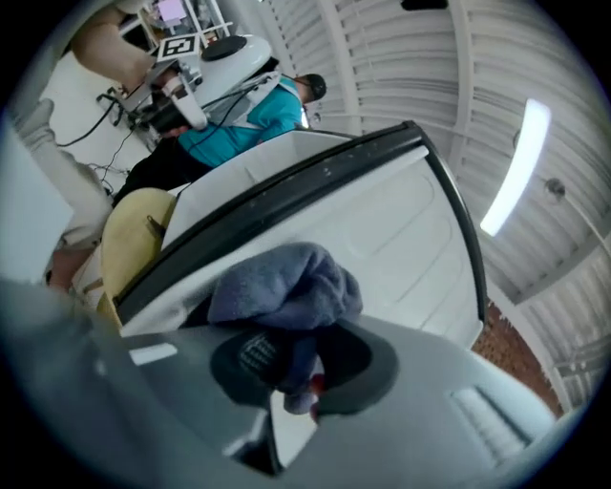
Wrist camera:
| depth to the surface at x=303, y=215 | 105 millimetres |
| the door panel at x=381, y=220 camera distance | 127 millimetres |
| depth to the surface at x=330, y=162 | 113 millimetres |
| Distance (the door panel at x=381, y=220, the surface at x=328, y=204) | 57 millimetres |
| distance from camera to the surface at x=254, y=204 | 100 millimetres |
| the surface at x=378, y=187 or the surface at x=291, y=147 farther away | the surface at x=291, y=147 |
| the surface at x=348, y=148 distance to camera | 120 millimetres |
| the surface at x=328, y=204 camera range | 110 millimetres |
